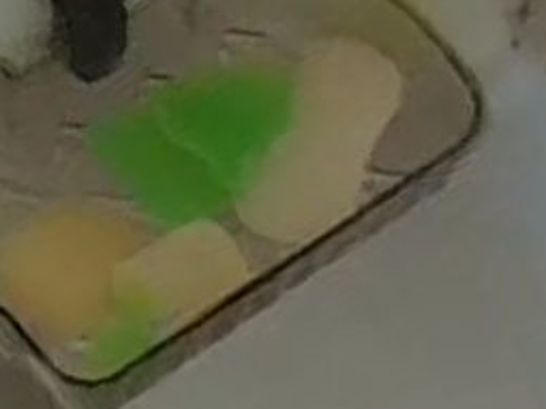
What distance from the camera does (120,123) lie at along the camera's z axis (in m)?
0.48

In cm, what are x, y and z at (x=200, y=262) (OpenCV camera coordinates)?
(-2.3, 1.8, 45.6)

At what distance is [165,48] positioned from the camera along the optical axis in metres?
0.52

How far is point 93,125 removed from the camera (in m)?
0.48

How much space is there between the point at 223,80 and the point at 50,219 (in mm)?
74

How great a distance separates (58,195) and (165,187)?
0.116 ft

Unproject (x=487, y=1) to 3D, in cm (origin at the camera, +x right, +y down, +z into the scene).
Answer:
(10.3, -9.9, 73.0)

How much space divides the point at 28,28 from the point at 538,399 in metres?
0.29

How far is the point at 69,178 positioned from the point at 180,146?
0.127ft

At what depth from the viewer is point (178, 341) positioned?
1.422 feet

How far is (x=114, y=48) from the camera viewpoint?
486mm

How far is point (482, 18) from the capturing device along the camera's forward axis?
0.73m

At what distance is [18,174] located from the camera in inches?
18.79

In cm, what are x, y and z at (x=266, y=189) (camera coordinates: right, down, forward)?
(-0.2, -0.5, 47.6)

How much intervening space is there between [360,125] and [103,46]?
0.294ft

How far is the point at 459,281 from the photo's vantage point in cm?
65.2

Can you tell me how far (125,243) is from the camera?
47.3 centimetres
